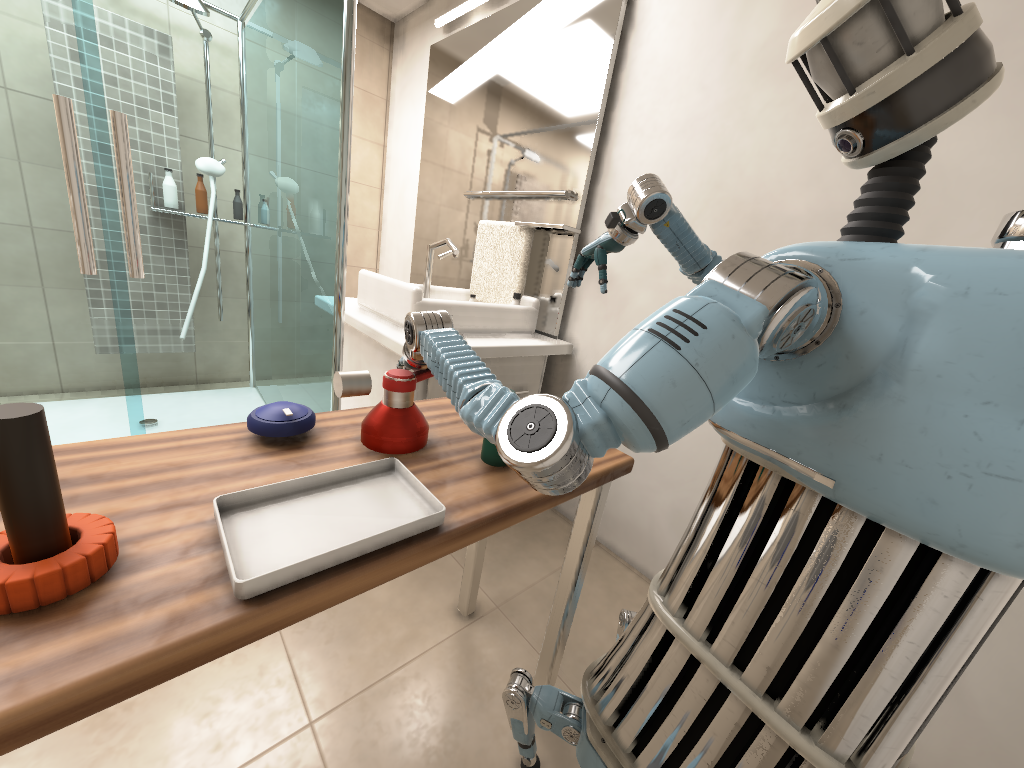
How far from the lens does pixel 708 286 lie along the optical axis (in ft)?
1.368

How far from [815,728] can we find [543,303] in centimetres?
158.3

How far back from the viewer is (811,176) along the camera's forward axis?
43.75 inches

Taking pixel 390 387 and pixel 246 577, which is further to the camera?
pixel 390 387

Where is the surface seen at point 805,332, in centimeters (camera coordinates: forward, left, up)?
(42.7, -32.4, 5.7)

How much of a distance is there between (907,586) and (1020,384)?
0.239 m

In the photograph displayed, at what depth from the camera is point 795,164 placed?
113.6 centimetres

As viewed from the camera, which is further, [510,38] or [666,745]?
[510,38]

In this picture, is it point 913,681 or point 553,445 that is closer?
point 553,445

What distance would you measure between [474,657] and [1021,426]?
4.168 feet

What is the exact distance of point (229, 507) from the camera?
0.488 metres

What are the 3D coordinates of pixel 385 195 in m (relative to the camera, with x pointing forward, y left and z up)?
(3.003, 0.982, 1.463)

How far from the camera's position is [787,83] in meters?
1.134

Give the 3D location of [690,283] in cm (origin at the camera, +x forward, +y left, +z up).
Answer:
(138.2, -63.7, 35.9)

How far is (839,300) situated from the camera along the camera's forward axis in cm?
43.1

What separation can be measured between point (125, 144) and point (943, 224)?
6.244 feet

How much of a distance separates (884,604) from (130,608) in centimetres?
78.5

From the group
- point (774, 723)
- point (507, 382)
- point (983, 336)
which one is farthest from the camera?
point (507, 382)

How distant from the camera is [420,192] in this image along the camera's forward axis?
8.306 ft

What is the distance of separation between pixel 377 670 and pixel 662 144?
1.944 metres

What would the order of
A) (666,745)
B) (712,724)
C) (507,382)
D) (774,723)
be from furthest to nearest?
(507,382)
(666,745)
(712,724)
(774,723)

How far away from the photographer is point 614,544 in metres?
1.710

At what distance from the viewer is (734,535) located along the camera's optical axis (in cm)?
55.4
